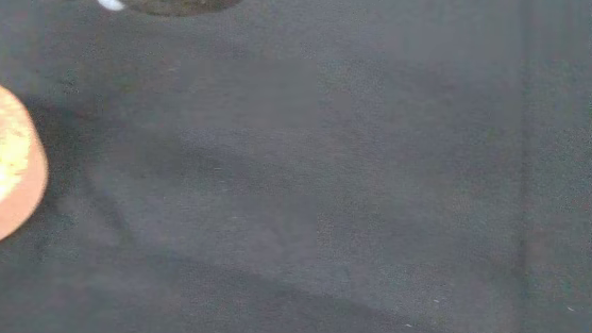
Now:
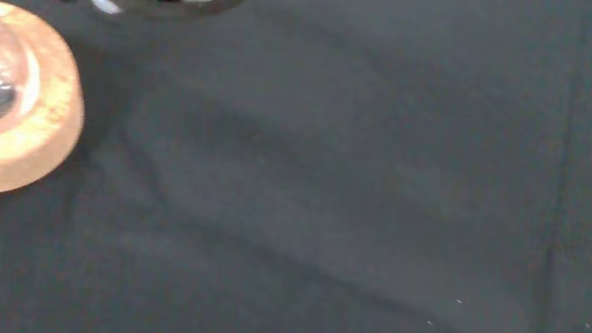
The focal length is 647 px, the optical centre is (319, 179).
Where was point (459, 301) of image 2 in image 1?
[438, 300]
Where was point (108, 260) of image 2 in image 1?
[83, 303]
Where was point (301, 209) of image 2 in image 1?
[269, 230]
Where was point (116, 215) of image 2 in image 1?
[87, 259]
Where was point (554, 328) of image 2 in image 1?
[536, 315]
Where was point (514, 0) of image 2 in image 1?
[456, 9]
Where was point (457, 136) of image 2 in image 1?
[416, 142]
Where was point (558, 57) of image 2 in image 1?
[505, 57]
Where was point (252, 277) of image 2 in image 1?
[227, 302]
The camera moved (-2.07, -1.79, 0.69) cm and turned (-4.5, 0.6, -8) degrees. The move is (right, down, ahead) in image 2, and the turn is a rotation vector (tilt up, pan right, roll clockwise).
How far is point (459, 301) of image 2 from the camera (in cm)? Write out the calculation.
Match in image 1: (438, 300)
Lens distortion: small
With the camera's turn undone = (438, 300) rotated by (4.5, -0.6, 8) degrees = (415, 263)
Parallax in x = 415 − 459 = -44 px
Pixels from centre = 415 − 319 = 96 px
Depth = (focal length × move right − pixels from centre × move ahead) / parallax = (647 × (-2.07) − 96 × 0.69) / (-44) = (-1339.29 − 66.24) / (-44) = -1405.53 / (-44) = 31.9 cm
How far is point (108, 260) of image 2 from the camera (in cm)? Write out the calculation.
Match in image 1: (83, 303)
Lens distortion: small
With the camera's turn undone = (83, 303) rotated by (4.5, -0.6, 8) degrees = (66, 217)
Parallax in y = 217 − 260 = -43 px
Pixels from centre = 217 − 179 = 38 px
Depth = (focal length × move down − pixels from centre × move ahead) / parallax = (647 × (-1.79) − 38 × 0.69) / (-43) = (-1158.13 − 26.22) / (-43) = -1184.35 / (-43) = 27.5 cm
